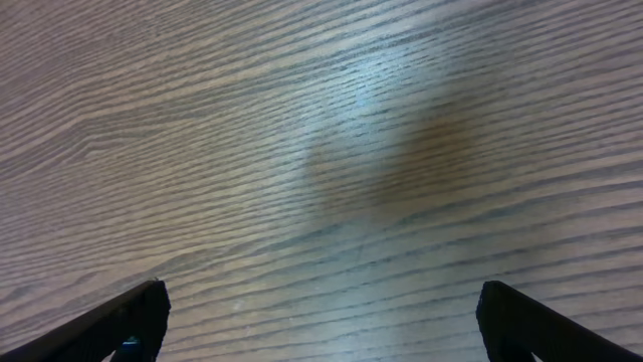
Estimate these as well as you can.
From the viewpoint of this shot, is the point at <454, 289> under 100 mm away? no
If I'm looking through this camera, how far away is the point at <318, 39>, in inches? The point at <318, 39> sits about 6.5 in away.
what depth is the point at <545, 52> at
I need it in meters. Roughly 0.144 m from the viewpoint.
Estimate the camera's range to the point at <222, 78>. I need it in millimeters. It's roughly 183 mm from the lens.
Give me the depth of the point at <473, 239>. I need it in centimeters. 16.9 cm, roughly.
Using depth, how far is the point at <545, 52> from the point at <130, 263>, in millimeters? It comes to 274 mm.
